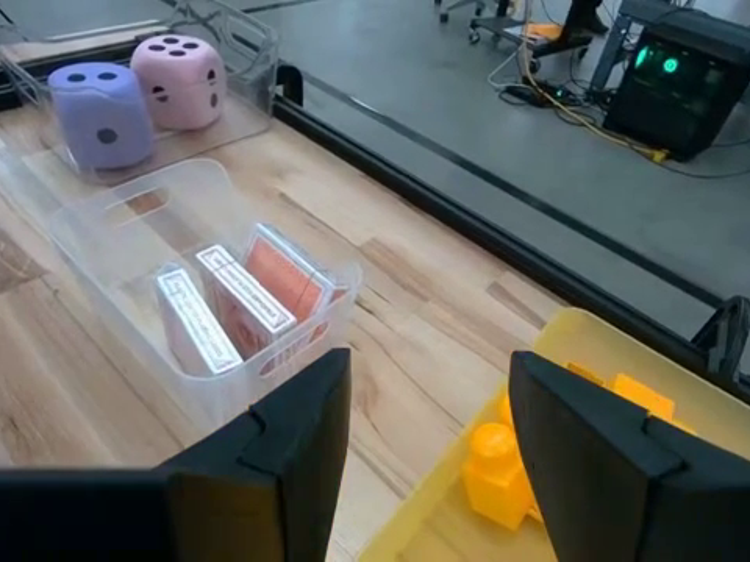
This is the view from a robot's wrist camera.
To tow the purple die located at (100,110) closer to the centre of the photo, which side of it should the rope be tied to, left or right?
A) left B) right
B
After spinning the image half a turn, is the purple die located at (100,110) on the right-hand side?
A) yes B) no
A
